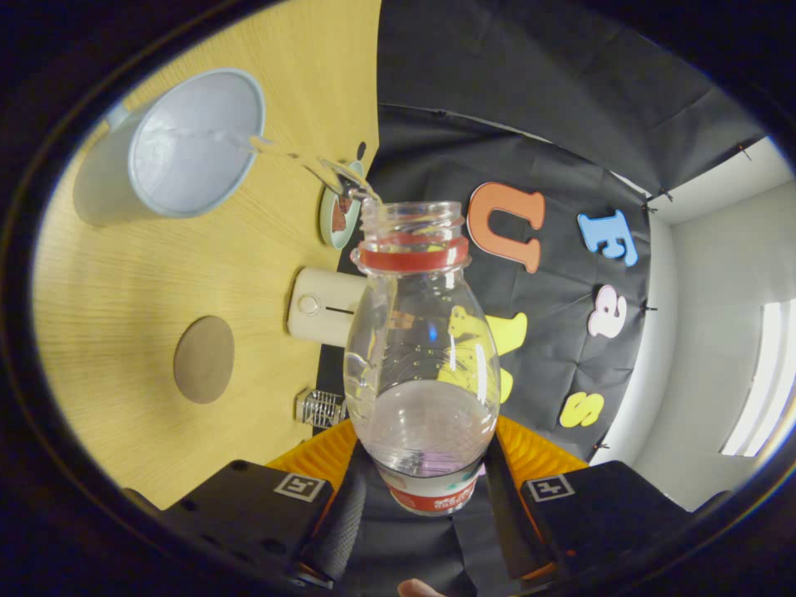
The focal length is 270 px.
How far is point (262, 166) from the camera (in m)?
0.243
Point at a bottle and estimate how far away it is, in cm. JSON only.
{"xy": [421, 370], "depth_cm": 8.5}
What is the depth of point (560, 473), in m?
0.068
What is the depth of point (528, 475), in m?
0.076
